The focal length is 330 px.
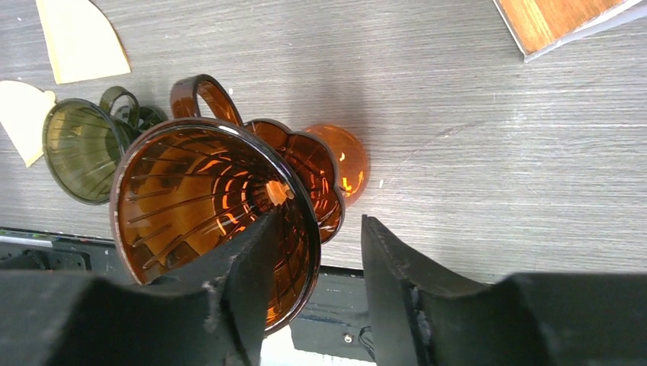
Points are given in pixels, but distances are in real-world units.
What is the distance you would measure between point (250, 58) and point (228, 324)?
1.027ft

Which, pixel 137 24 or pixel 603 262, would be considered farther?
pixel 137 24

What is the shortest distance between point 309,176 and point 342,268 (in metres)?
0.202

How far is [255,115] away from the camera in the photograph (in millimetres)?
352

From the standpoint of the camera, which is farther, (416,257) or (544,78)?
(544,78)

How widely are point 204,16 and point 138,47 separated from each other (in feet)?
0.310

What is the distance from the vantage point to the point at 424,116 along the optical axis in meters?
0.305

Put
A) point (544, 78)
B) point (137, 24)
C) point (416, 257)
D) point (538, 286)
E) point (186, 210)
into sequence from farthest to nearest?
1. point (137, 24)
2. point (544, 78)
3. point (186, 210)
4. point (416, 257)
5. point (538, 286)

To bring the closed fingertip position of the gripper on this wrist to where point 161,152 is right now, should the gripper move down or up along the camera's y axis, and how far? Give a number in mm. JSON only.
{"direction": "up", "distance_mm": 32}

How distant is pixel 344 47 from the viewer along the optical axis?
0.311 meters

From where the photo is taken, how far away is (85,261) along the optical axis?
0.466 meters

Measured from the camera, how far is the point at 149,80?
37.8 centimetres

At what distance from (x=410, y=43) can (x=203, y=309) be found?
294mm

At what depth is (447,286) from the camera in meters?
0.070

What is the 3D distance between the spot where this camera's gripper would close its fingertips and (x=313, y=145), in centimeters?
6.3

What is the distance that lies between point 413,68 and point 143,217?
249 mm

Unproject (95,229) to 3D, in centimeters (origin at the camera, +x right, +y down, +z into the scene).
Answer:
(-32.1, 6.3, 45.7)

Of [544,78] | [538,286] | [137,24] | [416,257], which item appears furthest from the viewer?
[137,24]

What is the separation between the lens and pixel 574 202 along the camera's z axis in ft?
0.942

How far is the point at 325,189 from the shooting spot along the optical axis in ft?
0.644

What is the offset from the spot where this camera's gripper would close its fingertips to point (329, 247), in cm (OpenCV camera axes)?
(0.8, 5.3, 21.4)

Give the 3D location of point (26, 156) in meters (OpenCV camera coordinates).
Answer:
(-0.423, -0.039, 0.461)

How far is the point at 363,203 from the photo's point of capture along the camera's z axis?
1.119 feet

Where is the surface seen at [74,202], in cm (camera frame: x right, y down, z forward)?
(-35.1, 2.6, 45.7)

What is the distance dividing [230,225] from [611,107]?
31.0 centimetres

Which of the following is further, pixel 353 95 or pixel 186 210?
pixel 353 95

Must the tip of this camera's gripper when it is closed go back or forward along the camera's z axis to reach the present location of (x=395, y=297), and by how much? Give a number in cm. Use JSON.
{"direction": "back", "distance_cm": 6.9}
